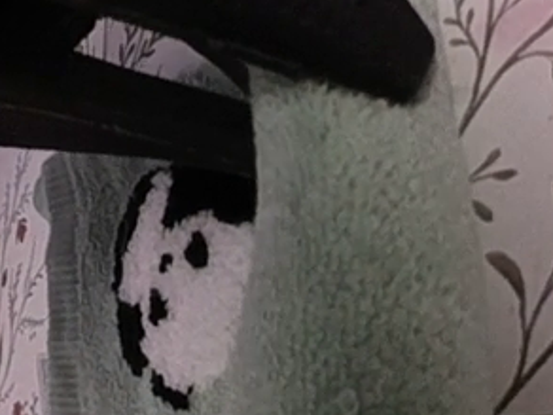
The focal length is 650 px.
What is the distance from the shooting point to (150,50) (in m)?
0.22

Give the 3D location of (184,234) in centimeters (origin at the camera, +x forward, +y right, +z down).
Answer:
(15.0, -2.1, 0.6)

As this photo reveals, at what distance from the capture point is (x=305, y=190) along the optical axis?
9.7 centimetres

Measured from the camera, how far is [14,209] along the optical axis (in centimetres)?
27.8

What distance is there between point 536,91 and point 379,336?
0.188 feet

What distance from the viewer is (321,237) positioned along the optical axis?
0.10m

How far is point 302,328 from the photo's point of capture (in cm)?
9.3

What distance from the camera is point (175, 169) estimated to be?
15.8cm

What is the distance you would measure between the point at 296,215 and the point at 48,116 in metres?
0.05

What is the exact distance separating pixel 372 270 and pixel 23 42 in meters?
0.07

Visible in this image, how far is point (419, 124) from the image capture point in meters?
0.10

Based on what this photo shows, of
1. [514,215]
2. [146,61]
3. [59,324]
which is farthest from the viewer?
[146,61]

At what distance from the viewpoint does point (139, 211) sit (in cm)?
16.7

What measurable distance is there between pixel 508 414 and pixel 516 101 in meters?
0.06

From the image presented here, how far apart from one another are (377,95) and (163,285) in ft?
0.26

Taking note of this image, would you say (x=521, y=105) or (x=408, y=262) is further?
(x=521, y=105)

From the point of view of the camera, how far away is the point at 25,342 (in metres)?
0.25

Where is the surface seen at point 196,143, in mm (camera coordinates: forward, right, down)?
(111, -14, -11)

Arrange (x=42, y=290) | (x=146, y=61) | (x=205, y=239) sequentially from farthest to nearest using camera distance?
(x=42, y=290) > (x=146, y=61) > (x=205, y=239)

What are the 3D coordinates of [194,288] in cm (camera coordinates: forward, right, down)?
(14.5, -1.9, 1.8)

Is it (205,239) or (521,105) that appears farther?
(205,239)

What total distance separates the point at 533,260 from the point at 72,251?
141mm

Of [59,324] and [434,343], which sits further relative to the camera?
[59,324]
